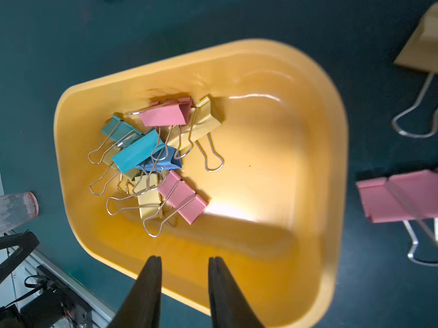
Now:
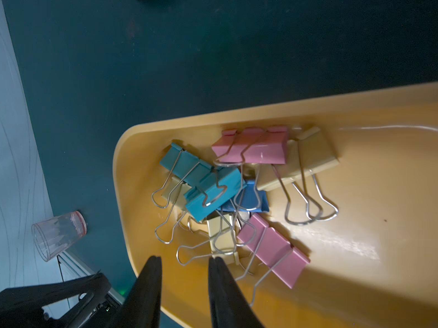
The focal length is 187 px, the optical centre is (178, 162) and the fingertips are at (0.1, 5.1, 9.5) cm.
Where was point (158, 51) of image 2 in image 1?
[106, 37]
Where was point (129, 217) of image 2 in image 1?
[67, 175]
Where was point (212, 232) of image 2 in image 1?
[139, 188]
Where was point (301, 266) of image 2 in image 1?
[200, 209]
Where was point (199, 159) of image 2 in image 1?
[134, 128]
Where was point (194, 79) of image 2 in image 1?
[132, 61]
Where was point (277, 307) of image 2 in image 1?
[185, 248]
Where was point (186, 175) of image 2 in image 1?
[121, 139]
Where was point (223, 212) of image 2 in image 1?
[149, 170]
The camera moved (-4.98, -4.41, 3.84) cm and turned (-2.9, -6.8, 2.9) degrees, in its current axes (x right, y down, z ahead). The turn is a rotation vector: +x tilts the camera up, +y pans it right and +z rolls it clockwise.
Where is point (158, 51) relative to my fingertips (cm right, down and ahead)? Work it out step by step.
Same point in image 1: (106, 37)
Lens distortion: small
Without the rotation = (106, 37) rotated by (2.9, 6.8, -2.9) degrees = (122, 32)
Parallax in x = 122 - 158 = -36 px
Pixels from centre = 122 - 178 = -56 px
Depth = (focal length * move right - pixels from centre * move ahead) / parallax = (187 * (-4.98) - (-56) * 3.84) / (-36) = (-931.26 - (-215.04)) / (-36) = -716.22 / (-36) = 19.9 cm
Right of the camera ≈ -2.1 cm
Down from the camera ≈ -11.1 cm
Offset = (right, down, depth) - fingertips = (-2.1, -11.1, 19.9) - (0.1, 5.1, 9.5) = (-2.2, -16.2, 10.4) cm
If I closed now, would that point be between the fingertips? no
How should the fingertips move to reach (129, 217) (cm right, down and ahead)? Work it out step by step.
Same point in image 1: (67, 175)
Lens distortion: small
Without the rotation = (67, 175) rotated by (2.9, 6.8, -2.9) degrees = (96, 170)
Parallax in y = 170 - 217 = -47 px
Pixels from centre = 170 - 162 = 8 px
Depth = (focal length * move down - pixels from centre * move ahead) / parallax = (187 * (-4.41) - 8 * 3.84) / (-47) = (-824.67 - 30.72) / (-47) = -855.39 / (-47) = 18.2 cm
Right of the camera ≈ -4.8 cm
Down from the camera ≈ 5.0 cm
Offset = (right, down, depth) - fingertips = (-4.8, 5.0, 18.2) - (0.1, 5.1, 9.5) = (-4.9, -0.1, 8.7) cm
If I closed now, would that point be between the fingertips? no
